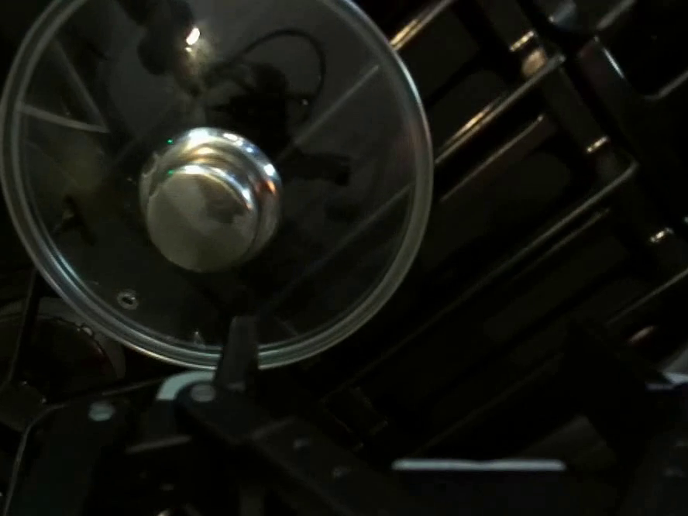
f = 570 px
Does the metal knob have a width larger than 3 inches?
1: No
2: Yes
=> 1
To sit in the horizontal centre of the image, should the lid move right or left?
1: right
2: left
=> 1
